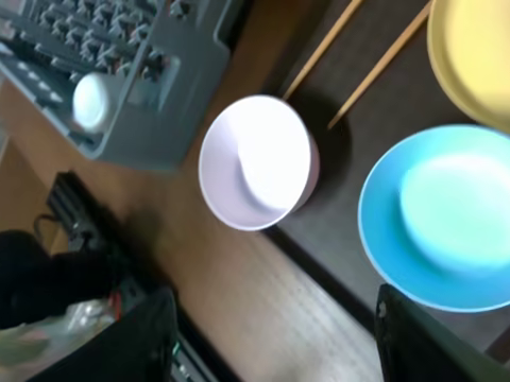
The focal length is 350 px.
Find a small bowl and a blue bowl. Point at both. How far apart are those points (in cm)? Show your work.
Small bowl: at (258, 158), depth ≈ 35.3 cm
Blue bowl: at (464, 212), depth ≈ 25.5 cm
Offset across the image ≈ 16.3 cm
Depth offset = 35.3 − 25.5 = 9.8 cm
Total distance = √(offset across the image² + depth offset²) = √(16.3² + 9.8²) = 19.0 cm
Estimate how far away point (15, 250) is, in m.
0.345
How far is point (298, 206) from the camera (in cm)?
29.4
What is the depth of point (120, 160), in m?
0.362
